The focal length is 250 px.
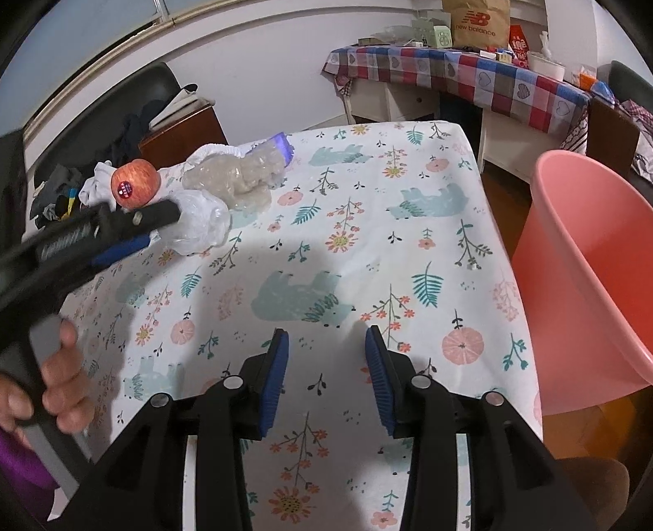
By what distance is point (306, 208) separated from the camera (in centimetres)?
21.2

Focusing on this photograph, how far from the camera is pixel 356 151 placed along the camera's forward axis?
0.253 metres

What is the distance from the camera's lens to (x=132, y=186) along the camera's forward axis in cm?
27.9

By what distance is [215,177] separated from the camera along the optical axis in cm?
20.4

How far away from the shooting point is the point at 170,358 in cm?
14.5

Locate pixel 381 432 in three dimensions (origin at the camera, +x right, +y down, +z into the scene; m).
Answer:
(0.026, 0.077, 0.098)

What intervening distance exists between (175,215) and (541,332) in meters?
0.258

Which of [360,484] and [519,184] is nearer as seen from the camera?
[360,484]

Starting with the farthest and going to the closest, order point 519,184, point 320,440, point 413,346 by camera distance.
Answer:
point 519,184, point 413,346, point 320,440

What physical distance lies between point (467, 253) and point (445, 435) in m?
0.123

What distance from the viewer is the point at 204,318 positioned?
162mm

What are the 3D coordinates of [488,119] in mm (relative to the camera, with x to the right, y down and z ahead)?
(625, -568, 713)

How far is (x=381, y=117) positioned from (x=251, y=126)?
2.335 feet

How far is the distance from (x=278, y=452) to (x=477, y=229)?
7.08 inches

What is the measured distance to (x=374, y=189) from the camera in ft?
0.683

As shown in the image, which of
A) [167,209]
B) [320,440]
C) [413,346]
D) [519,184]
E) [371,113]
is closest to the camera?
[320,440]

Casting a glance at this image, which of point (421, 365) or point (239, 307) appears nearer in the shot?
point (421, 365)

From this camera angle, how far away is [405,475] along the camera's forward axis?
81 mm

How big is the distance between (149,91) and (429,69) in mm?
1116

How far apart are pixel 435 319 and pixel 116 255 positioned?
0.764 ft

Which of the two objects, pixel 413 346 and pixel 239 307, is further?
pixel 239 307

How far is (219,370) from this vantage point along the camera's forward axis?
135 millimetres

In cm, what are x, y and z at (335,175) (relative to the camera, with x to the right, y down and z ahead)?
(0.8, -8.6, 23.3)
